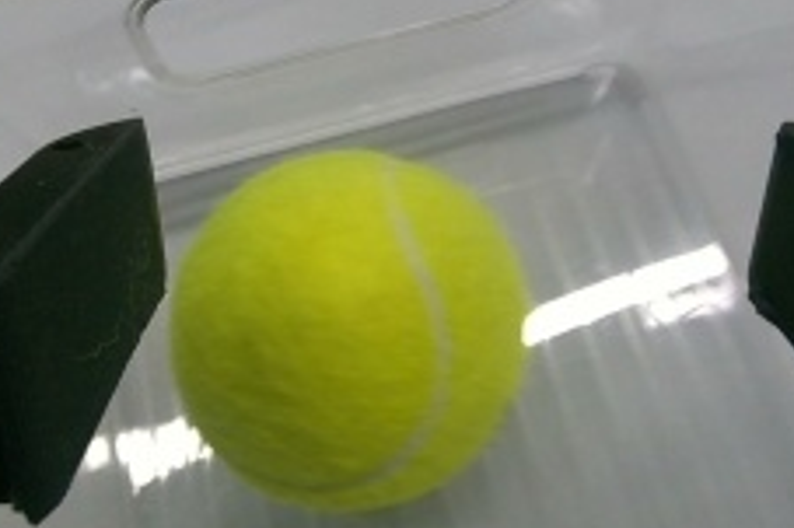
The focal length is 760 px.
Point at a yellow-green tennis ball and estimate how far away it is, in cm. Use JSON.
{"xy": [351, 295], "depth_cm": 11.8}
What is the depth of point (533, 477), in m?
0.169
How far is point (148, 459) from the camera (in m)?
0.173
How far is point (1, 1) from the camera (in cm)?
13.6
